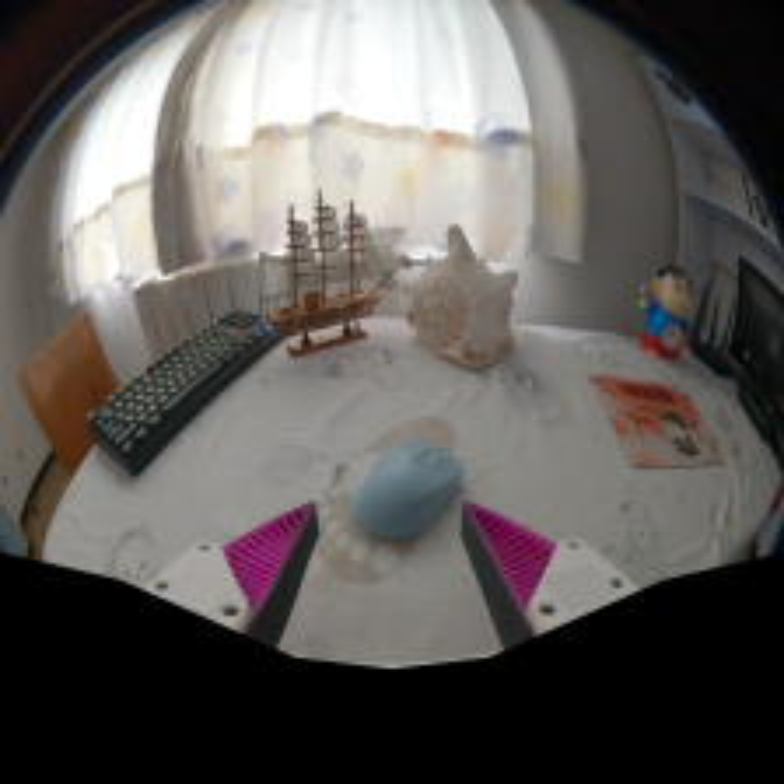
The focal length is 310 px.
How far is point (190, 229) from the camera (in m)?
0.527
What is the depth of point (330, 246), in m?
0.381
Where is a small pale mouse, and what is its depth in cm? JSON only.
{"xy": [411, 484], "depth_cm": 21.1}
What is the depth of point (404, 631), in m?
0.149
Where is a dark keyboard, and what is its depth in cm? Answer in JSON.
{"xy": [134, 421], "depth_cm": 24.3}
